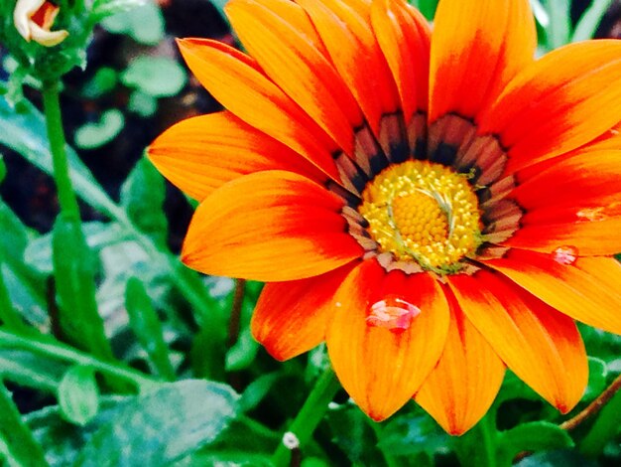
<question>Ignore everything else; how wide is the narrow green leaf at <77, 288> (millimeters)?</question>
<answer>7</answer>
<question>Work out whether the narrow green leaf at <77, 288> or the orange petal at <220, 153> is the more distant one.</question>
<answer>narrow green leaf</answer>
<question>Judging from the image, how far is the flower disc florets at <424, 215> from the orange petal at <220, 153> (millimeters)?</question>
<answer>47</answer>
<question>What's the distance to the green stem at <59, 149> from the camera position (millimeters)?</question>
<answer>214</answer>
